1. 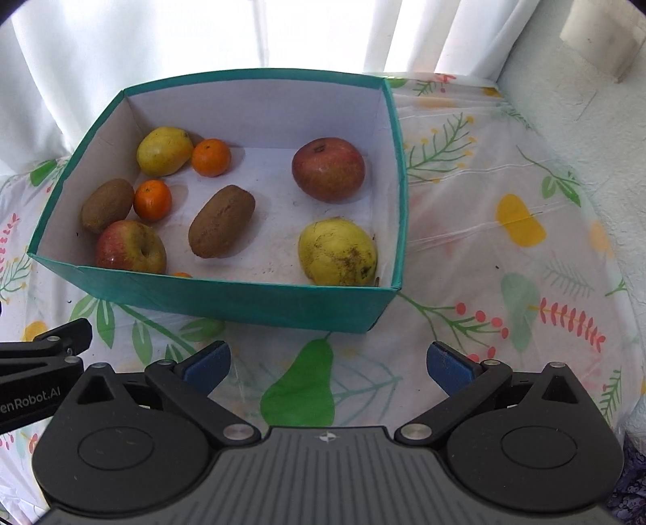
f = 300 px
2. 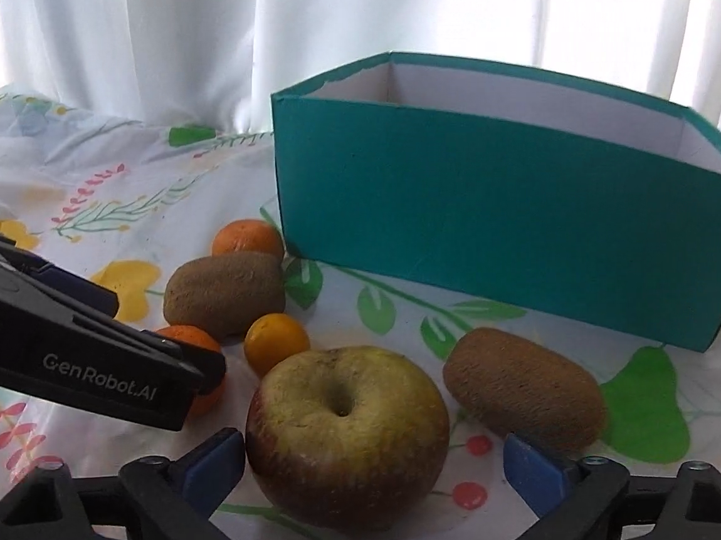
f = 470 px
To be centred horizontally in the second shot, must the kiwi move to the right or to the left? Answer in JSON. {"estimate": "left"}
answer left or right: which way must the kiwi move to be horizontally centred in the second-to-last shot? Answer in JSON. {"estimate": "right"}
